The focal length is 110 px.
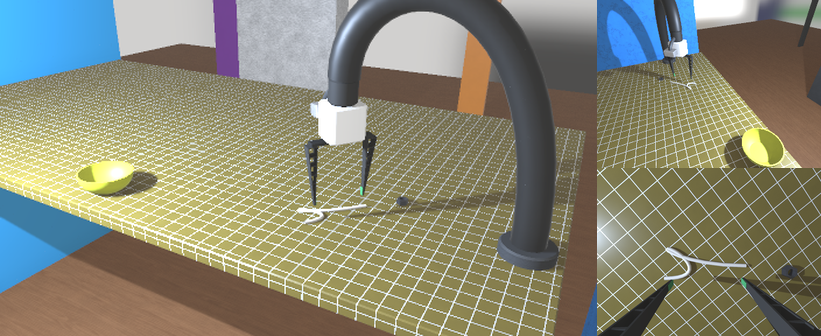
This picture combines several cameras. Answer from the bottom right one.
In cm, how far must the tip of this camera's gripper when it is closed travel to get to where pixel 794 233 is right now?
16.3

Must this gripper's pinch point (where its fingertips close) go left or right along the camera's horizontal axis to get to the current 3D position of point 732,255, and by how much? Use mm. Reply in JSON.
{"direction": "right", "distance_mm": 41}

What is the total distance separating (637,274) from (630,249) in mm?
43

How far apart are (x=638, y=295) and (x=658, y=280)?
4.2 centimetres

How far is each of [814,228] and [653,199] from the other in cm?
26.4

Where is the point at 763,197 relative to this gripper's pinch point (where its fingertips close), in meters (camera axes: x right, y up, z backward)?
(0.088, 0.125, -0.025)

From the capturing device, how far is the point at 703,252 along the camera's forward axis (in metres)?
0.17

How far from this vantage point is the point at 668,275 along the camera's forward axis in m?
0.18

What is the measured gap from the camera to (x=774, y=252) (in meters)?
0.18

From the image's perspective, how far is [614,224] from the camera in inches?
6.48

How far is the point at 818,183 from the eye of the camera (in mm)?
173

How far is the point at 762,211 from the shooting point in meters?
0.17

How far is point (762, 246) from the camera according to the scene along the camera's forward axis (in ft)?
0.59

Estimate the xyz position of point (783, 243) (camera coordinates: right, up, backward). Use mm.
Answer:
(125, 13, -180)

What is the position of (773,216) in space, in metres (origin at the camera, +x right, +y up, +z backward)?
(0.105, 0.057, -0.175)

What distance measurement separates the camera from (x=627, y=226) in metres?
0.17

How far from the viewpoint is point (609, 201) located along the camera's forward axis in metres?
0.16

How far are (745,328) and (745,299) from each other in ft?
0.18

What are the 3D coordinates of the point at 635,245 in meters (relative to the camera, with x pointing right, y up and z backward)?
(-0.116, 0.010, -0.169)

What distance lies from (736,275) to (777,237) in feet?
0.30

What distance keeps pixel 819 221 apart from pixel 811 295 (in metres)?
0.13
